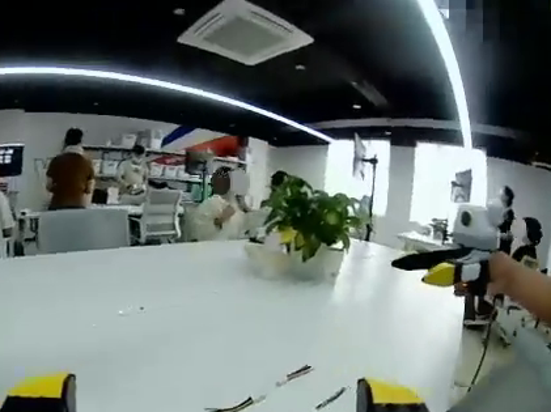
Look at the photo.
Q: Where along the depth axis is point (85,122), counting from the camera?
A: 14.7 feet
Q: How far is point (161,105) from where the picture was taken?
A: 17.1 feet
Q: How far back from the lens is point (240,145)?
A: 22.8 feet
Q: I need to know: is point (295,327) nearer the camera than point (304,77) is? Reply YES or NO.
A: YES
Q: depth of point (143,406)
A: 0.8 feet
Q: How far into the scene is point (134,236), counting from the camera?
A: 9.5 feet
